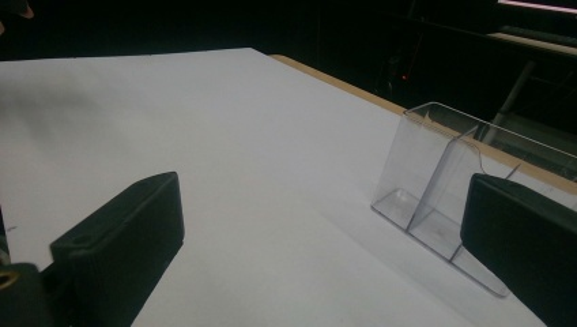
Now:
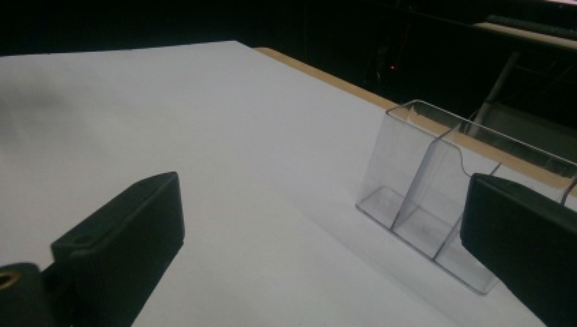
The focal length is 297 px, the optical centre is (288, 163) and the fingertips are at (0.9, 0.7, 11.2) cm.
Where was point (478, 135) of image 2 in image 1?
[494, 140]
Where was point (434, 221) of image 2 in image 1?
[450, 224]
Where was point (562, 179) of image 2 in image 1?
[576, 185]
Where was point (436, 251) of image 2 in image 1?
[452, 253]
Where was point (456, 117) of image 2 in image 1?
[473, 119]
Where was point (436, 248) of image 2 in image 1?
[452, 250]
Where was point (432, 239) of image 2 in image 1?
[448, 241]
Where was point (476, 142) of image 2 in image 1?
[492, 149]
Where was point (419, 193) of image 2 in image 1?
[435, 196]
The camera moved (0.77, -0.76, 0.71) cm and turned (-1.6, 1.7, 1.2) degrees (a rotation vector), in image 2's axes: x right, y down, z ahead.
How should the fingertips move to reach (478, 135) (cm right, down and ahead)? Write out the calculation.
Same point in image 1: (494, 140)
Lens distortion: small
Without the rotation = (494, 140) rotated by (1.6, -1.7, -1.2) degrees = (481, 128)
Disparity in y = 128 - 135 = -7 px, too small to triangulate
Depth: about 24.0 cm
Right of the camera: about 15.5 cm
Down from the camera: about -2.2 cm
From the fingertips = (right, down, depth) - fingertips = (15.5, -2.2, 24.0) - (0.9, 0.7, 11.2) = (14.6, -2.9, 12.8) cm
Would closing now pinch that exact spot? no
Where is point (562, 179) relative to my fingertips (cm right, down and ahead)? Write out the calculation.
Same point in image 1: (576, 185)
Lens distortion: small
Without the rotation = (576, 185) rotated by (1.6, -1.7, -1.2) degrees = (559, 170)
Disparity in y = 170 - 179 = -9 px, too small to triangulate
Depth: about 20.6 cm
Right of the camera: about 19.2 cm
Down from the camera: about 1.1 cm
From the fingertips = (right, down, depth) - fingertips = (19.2, 1.1, 20.6) - (0.9, 0.7, 11.2) = (18.3, 0.4, 9.4) cm
Would closing now pinch that exact spot? no
